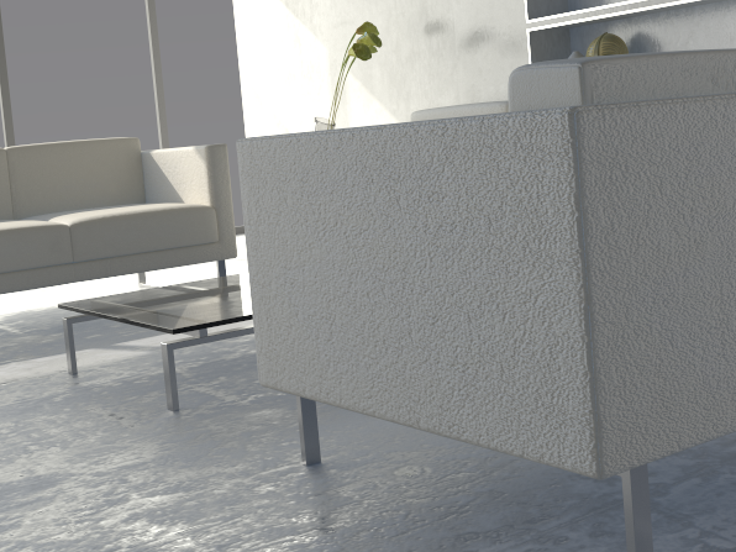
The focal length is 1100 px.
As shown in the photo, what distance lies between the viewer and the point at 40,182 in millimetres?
4311

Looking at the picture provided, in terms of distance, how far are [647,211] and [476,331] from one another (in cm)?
27

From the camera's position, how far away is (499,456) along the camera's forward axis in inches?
76.7

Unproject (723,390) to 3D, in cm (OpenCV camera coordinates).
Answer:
(45, 15, 142)

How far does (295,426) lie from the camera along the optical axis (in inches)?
88.9

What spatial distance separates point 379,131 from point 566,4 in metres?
2.85

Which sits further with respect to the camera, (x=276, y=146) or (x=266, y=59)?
(x=266, y=59)

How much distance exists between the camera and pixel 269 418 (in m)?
2.34

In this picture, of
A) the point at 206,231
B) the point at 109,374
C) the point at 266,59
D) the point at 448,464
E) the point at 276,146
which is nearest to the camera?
the point at 276,146

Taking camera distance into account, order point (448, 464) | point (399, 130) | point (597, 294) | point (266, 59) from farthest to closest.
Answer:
1. point (266, 59)
2. point (448, 464)
3. point (399, 130)
4. point (597, 294)

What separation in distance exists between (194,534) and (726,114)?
982 millimetres

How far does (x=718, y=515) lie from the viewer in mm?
1592

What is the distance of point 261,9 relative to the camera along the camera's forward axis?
5579mm

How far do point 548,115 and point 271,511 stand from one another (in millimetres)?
826

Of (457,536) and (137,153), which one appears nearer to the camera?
(457,536)

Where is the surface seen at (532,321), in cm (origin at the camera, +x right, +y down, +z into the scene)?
(20, 6, 135)

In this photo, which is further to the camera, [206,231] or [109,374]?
[206,231]

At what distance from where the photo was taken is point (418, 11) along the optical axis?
4568mm

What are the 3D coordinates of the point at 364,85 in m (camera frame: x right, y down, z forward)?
(-0.01, -0.87, 4.95)

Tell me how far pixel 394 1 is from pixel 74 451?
3.00m

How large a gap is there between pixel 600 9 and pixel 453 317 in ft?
8.52

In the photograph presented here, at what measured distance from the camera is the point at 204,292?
9.83ft

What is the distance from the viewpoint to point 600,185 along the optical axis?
127 cm
